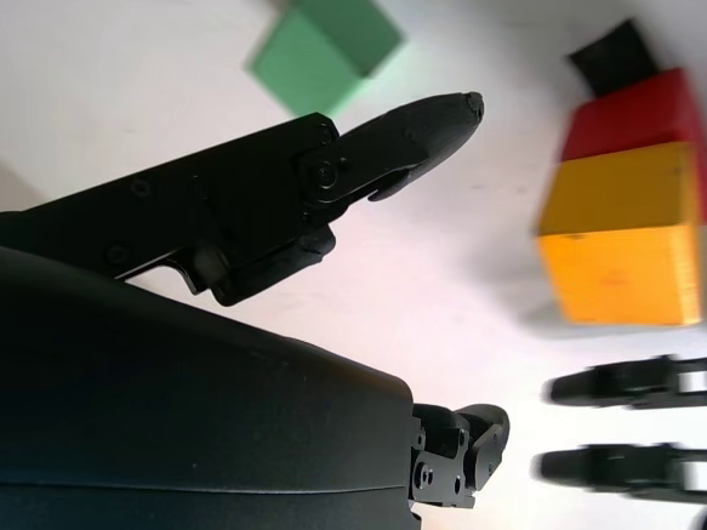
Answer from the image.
**Question:** does the green block at (x=328, y=44) sit closer to the lens than the surface at (x=691, y=183) does
**Answer:** Nope

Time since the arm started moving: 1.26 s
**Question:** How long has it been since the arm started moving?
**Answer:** 1.26 s

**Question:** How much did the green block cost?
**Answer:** Can't tell from the photo.

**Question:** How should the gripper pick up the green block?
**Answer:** Line up the fingers with two opposite sides of the block and close them gently.

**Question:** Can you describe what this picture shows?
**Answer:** A black robotic gripper reaches over a pale surface with several coloured blocks on it, and another pair of black gripper fingers is visible at the right.

